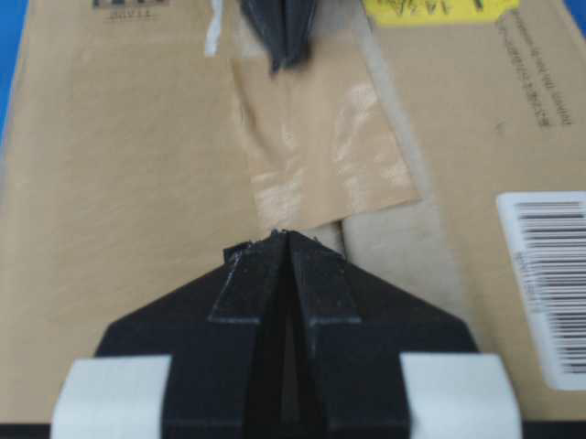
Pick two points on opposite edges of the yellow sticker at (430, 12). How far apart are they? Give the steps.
Actual size ≈ 5.3 cm
Opposite edges: (368, 12), (504, 12)
Size in the image = 504 - 368 = 136 px
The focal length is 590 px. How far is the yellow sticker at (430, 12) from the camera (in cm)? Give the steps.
Depth = focal length · actual size / size in the image = 590 · 5.3 / 136 = 23.0 cm
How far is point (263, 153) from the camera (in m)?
0.194
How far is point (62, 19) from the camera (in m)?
0.234
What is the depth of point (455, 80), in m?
0.209
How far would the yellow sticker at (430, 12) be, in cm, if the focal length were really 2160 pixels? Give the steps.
Depth = focal length · actual size / size in the image = 2160 · 5.3 / 136 = 84.2 cm
